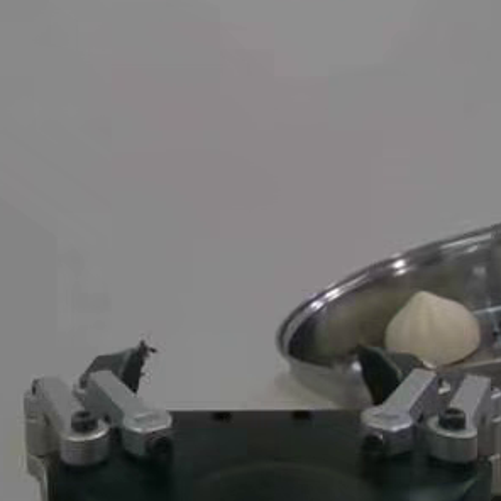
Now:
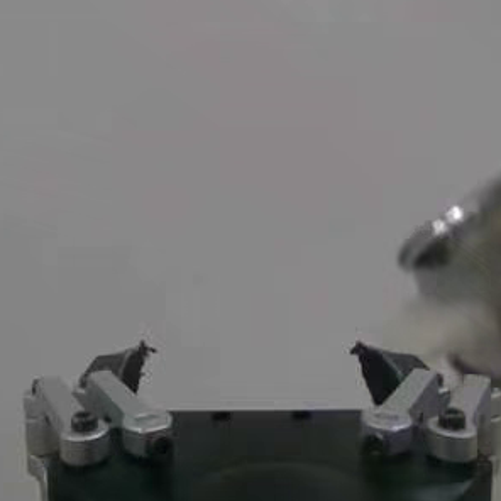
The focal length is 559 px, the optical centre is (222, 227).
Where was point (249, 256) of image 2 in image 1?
[147, 287]
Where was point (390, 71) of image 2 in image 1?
[305, 136]
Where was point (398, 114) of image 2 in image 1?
[306, 176]
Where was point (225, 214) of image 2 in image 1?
[131, 243]
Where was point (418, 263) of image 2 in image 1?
[293, 339]
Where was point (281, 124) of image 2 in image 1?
[198, 167]
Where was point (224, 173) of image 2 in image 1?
[135, 204]
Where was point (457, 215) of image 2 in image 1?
[336, 294]
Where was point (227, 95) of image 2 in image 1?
[151, 131]
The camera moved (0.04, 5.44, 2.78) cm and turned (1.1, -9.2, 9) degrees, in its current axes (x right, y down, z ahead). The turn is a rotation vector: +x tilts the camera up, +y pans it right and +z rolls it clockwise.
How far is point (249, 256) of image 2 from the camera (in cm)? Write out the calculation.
Same point in image 1: (147, 287)
Lens distortion: small
With the camera's turn undone = (147, 287) rotated by (-1.1, 9.2, -9) degrees = (248, 301)
Disparity in y = 301 - 256 = 45 px
Pixels from centre = 301 - 227 = 74 px
Depth = (focal length * move down - pixels from centre * move ahead) / disparity = (559 * 5.44 - 74 * 2.78) / 45 = (3040.96 - 205.72) / 45 = 2835.24 / 45 = 63.0 cm
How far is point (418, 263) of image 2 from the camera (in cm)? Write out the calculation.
Same point in image 1: (293, 339)
Lens distortion: small
With the camera's turn undone = (293, 339) rotated by (-1.1, 9.2, -9) degrees = (406, 334)
Disparity in y = 334 - 263 = 71 px
Pixels from centre = 334 - 227 = 107 px
Depth = (focal length * move down - pixels from centre * move ahead) / disparity = (559 * 5.44 - 107 * 2.78) / 71 = (3040.96 - 297.46) / 71 = 2743.5 / 71 = 38.6 cm
